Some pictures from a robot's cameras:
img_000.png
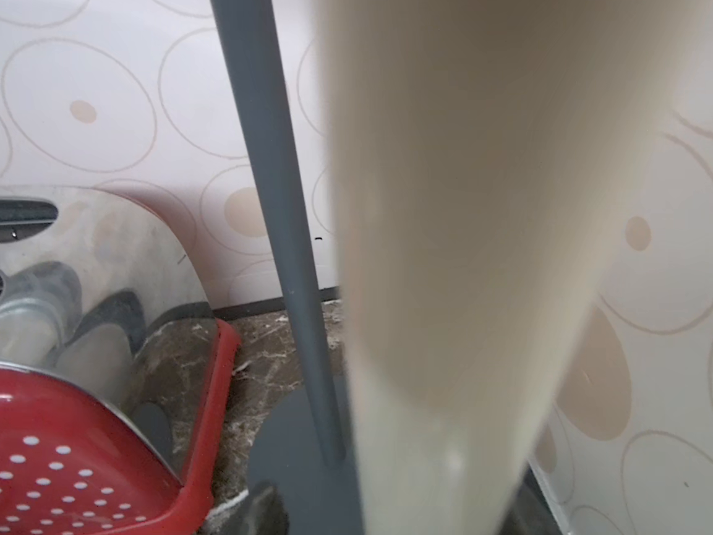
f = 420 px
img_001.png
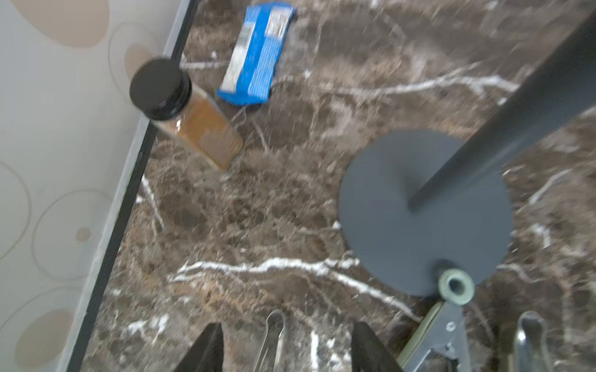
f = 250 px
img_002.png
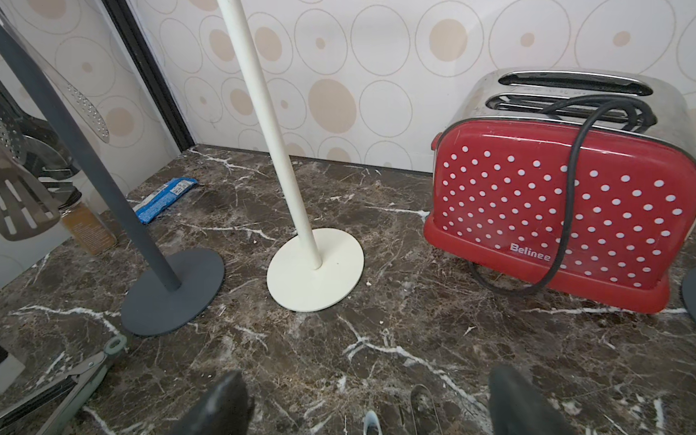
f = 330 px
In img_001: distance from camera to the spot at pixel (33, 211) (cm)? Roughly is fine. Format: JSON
{"answer_cm": 24}
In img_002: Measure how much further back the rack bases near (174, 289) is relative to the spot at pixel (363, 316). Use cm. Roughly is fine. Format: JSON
{"answer_cm": 7}
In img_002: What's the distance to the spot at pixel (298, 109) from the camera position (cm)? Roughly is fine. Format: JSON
{"answer_cm": 68}
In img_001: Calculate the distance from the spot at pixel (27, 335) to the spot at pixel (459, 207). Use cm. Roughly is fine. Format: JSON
{"answer_cm": 44}
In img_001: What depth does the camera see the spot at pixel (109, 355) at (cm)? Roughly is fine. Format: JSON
{"answer_cm": 23}
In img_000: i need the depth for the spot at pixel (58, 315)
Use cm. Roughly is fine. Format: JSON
{"answer_cm": 23}
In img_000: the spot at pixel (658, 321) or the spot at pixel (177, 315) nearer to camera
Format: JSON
{"answer": "spot at pixel (658, 321)"}
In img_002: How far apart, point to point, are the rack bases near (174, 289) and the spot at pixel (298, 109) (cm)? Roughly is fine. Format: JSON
{"answer_cm": 39}
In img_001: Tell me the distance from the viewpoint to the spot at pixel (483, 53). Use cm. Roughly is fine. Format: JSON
{"answer_cm": 26}
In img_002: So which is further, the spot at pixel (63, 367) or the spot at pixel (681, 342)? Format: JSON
{"answer": "spot at pixel (63, 367)"}
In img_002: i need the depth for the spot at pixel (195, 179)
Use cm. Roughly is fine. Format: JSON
{"answer_cm": 70}
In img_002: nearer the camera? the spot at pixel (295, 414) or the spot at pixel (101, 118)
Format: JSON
{"answer": "spot at pixel (295, 414)"}
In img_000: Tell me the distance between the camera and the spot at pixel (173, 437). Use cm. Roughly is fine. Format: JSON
{"answer_cm": 29}
